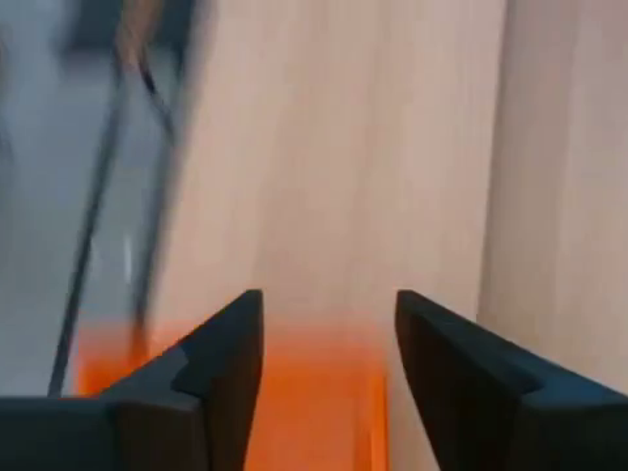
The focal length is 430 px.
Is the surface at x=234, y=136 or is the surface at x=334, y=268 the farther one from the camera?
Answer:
The surface at x=234, y=136.
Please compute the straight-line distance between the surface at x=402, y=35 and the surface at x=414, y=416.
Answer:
~216 mm.
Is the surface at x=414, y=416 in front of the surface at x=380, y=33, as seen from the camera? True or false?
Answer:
True.
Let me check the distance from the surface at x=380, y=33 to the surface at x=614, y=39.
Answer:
~135 mm.
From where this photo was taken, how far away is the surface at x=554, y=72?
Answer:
~264 mm.
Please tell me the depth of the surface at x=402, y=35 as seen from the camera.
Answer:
~260 mm.
